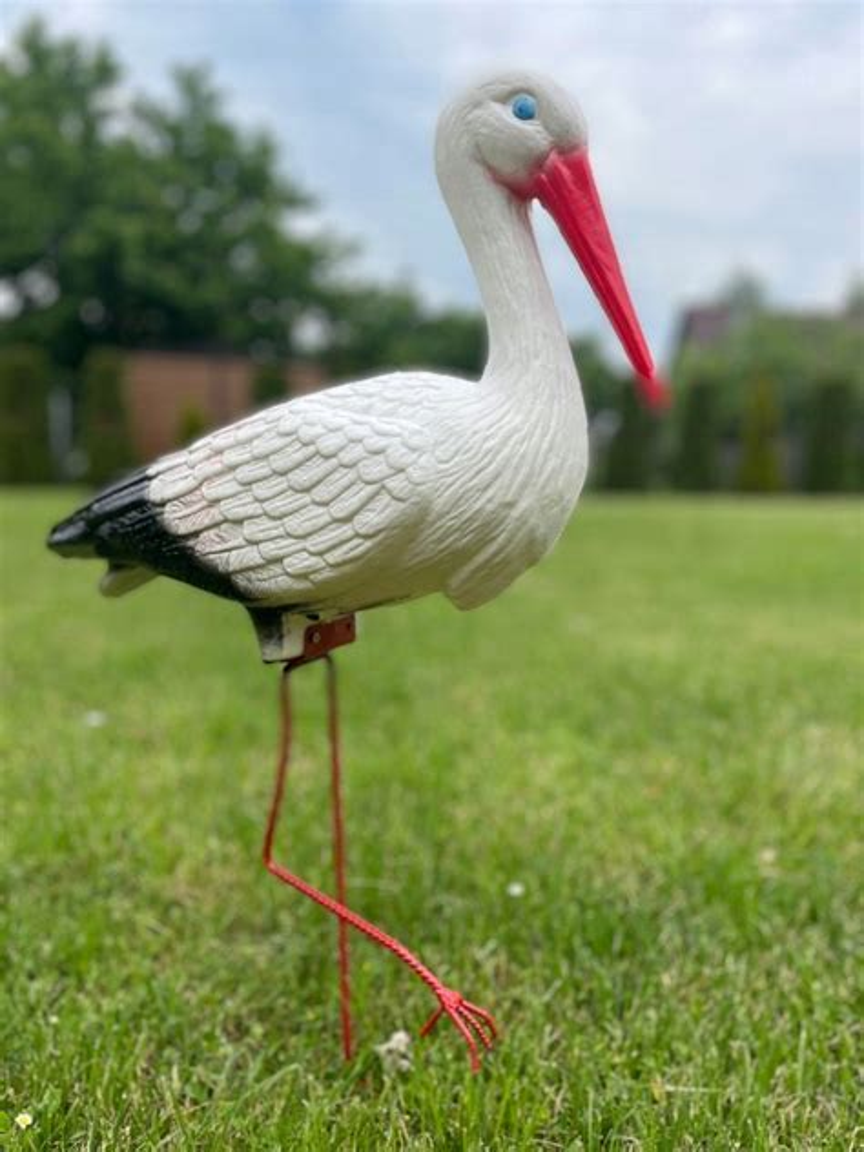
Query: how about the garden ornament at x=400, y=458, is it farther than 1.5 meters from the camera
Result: No
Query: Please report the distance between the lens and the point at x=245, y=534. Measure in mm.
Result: 1121 millimeters
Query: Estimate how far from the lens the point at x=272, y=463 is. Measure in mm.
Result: 1119 millimeters
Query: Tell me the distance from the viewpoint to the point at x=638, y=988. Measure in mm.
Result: 1448 millimeters
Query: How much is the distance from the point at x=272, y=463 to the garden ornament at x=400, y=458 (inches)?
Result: 4.6 inches
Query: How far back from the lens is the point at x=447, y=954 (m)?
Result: 1.539 meters
